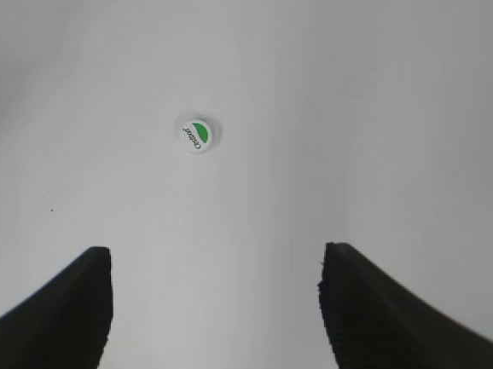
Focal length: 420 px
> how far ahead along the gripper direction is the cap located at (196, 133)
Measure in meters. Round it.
0.26 m.
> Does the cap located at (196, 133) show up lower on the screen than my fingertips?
No.
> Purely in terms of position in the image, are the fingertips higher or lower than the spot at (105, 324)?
Higher.
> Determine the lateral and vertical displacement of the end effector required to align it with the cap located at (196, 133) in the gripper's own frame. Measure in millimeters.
14 mm left, 35 mm down.
